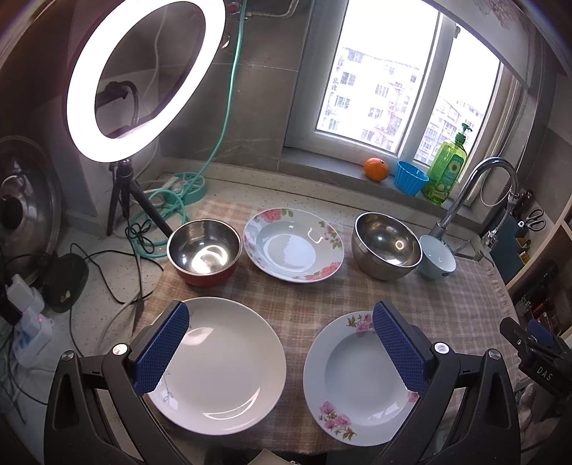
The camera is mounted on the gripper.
Depth reading at the red steel-lined bowl at (x=203, y=251)?
0.342 m.
Find the depth of the plain white plate at (x=228, y=361).
0.249 m.
Is the distance from the camera to the floral deep plate at (x=292, y=246) greater than the distance to the tripod at (x=124, y=173)? Return a boolean.
True
What depth would a depth sensor at the camera report for the checked cloth at (x=304, y=296)?
0.339 m.
please estimate depth for pixel (x=270, y=73)
0.402 m.
Camera-wise, pixel (x=302, y=124) or the large steel bowl at (x=385, y=246), which is closer?
The large steel bowl at (x=385, y=246).
From the camera's viewpoint, is pixel (x=222, y=356) closer in than pixel (x=419, y=150)? Return a boolean.
True
Compute the depth of pixel (x=359, y=138) in camera coordinates.
0.629 m.
